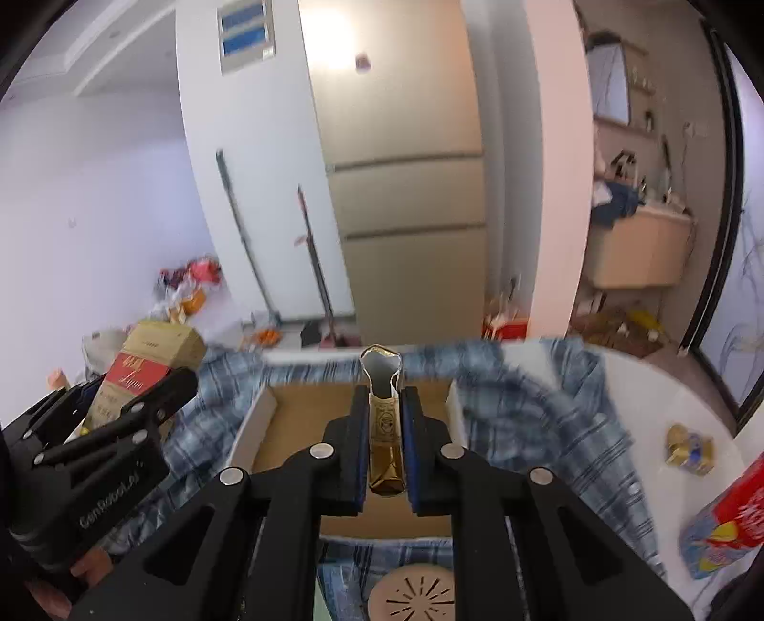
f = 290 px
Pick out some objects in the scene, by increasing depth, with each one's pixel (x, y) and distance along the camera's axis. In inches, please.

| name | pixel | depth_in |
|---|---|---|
| blue plaid cloth | [517, 423] | 11.6 |
| open cardboard box | [280, 422] | 13.8 |
| gold refrigerator | [393, 83] | 27.3 |

